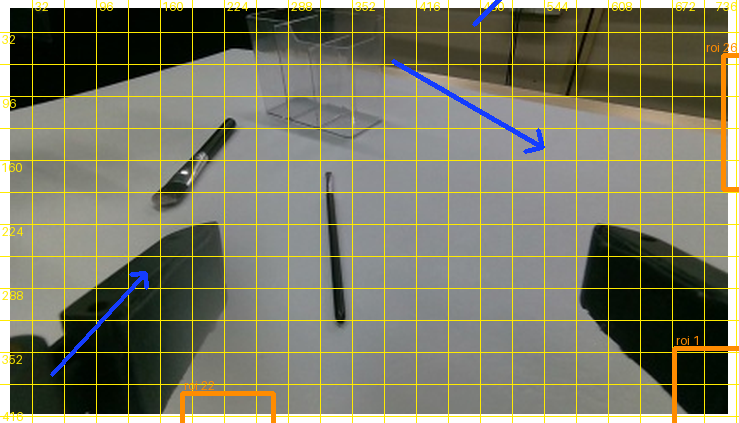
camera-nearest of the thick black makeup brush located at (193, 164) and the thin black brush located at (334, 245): thin black brush
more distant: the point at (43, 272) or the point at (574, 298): point at (43, 272)
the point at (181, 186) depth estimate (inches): 11.2
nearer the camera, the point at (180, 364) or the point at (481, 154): point at (180, 364)
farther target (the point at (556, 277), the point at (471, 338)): point at (556, 277)
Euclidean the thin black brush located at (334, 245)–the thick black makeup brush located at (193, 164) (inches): 6.3
